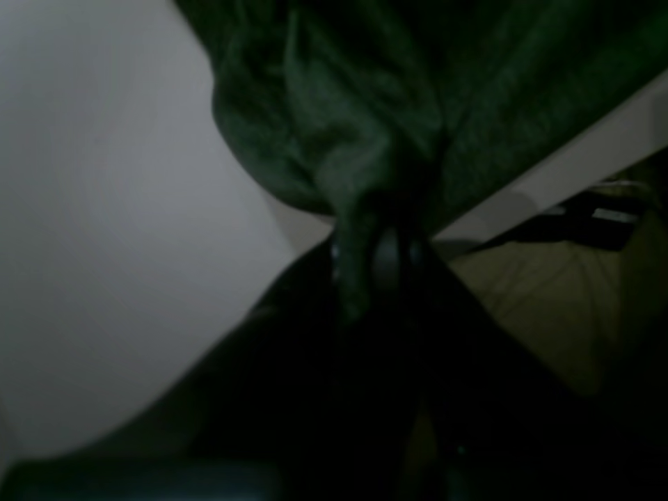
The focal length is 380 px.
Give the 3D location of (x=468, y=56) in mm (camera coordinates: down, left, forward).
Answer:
(-61, -43, 116)

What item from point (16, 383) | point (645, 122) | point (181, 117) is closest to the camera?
point (645, 122)

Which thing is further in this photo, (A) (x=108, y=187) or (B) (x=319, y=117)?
(A) (x=108, y=187)

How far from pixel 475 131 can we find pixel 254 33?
0.271 feet

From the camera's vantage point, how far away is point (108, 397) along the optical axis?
246mm

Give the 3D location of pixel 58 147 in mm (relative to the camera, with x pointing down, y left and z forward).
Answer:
(-53, 139, 207)

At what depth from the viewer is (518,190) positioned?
12.9 centimetres

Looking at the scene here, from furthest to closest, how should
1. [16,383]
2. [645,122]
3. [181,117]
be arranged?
[16,383] → [181,117] → [645,122]

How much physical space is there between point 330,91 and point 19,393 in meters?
0.291

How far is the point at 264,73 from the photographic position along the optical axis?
137 millimetres

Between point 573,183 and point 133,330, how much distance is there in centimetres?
23.2

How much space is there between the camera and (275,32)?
5.24 inches

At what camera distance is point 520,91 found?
0.367 feet

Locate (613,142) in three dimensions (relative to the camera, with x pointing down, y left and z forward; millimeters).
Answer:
(-35, -90, 113)

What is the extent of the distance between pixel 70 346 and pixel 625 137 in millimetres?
298

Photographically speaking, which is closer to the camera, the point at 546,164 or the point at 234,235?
the point at 546,164

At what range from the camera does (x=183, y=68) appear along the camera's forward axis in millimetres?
162

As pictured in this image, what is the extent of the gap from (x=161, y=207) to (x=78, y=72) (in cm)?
6.9

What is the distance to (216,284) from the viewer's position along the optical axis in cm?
20.3

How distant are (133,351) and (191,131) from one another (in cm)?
13.5

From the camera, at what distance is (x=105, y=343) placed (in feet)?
0.770

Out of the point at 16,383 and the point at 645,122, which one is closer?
the point at 645,122

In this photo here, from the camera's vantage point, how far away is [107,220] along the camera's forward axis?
213 millimetres
